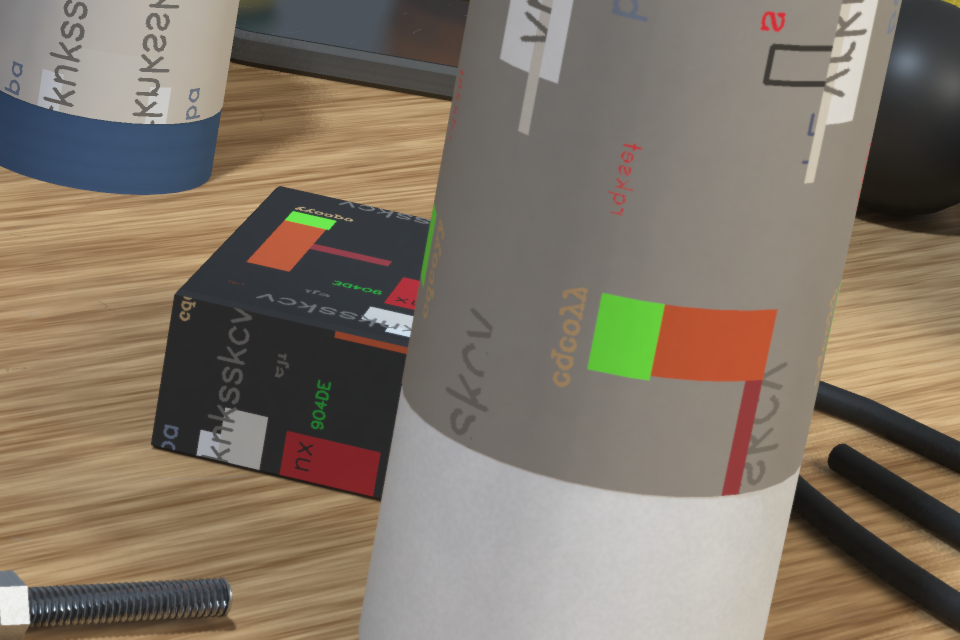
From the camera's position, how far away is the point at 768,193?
512 millimetres

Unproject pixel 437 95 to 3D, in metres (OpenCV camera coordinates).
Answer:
(-0.010, -0.052, 0.860)

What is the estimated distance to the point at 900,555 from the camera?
0.616 m

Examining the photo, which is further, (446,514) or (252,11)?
(252,11)

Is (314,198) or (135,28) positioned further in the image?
(135,28)

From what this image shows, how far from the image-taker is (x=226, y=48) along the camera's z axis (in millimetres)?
756

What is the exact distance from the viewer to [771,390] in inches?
20.70

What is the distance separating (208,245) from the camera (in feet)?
2.384

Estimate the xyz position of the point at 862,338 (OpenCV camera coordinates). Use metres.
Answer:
(0.076, 0.004, 0.744)

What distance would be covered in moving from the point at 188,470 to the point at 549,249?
118 millimetres

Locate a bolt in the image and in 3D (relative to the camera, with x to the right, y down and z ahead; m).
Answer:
(107,602), at (-0.054, 0.041, 0.540)

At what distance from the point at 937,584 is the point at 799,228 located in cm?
11.0

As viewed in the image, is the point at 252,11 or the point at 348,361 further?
the point at 252,11

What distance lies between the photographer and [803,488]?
0.640 metres

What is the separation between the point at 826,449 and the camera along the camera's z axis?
67.6 centimetres

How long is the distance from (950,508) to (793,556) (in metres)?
0.036

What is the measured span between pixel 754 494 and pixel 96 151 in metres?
0.249

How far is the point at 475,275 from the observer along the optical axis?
1.717ft
